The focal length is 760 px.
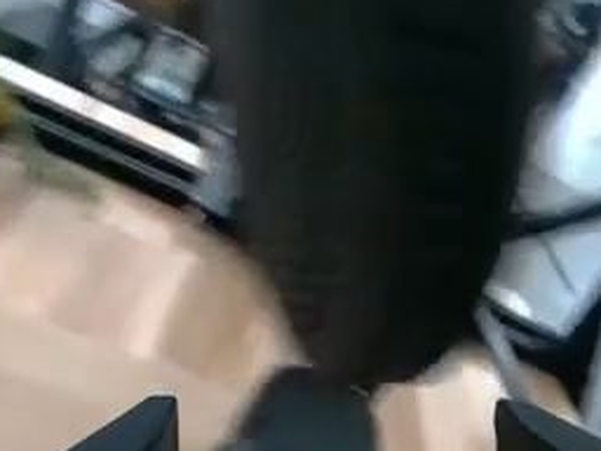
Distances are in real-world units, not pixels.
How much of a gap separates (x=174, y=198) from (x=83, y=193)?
0.097 m

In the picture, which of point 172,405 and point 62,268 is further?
point 62,268

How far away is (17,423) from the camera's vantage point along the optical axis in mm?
356

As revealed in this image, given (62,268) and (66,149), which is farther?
(66,149)

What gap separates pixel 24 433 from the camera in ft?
1.156

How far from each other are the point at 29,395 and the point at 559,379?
59.3 centimetres

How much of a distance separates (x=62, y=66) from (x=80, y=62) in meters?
0.097

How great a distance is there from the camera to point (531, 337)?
32.17 inches

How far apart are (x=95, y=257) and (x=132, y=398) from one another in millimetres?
218

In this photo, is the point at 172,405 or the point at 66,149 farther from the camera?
the point at 66,149

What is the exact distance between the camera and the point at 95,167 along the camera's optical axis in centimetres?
74.3

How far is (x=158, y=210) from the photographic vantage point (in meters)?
0.729

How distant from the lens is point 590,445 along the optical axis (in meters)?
0.087

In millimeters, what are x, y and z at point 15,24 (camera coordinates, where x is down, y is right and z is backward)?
(-566, -813, -2199)

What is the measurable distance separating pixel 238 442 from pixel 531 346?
1.805ft

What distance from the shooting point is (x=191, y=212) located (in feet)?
2.468

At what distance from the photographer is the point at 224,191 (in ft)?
2.546

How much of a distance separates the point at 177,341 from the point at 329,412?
0.204 m

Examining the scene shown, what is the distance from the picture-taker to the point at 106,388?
0.408 meters

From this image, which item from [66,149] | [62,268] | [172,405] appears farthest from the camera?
[66,149]

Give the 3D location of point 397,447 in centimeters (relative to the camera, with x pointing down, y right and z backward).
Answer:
(16.7, 7.3, -56.0)

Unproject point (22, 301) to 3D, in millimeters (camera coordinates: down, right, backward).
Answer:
(52, -191, -512)

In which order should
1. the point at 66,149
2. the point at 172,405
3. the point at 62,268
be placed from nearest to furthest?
the point at 172,405 → the point at 62,268 → the point at 66,149
